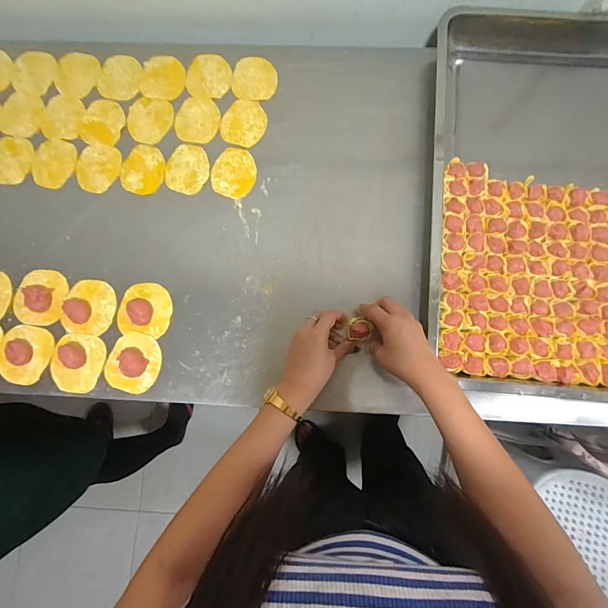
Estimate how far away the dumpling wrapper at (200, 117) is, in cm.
58.5
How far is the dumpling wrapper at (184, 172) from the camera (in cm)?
56.6
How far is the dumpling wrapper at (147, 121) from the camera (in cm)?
58.9
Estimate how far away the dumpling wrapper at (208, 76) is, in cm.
60.1
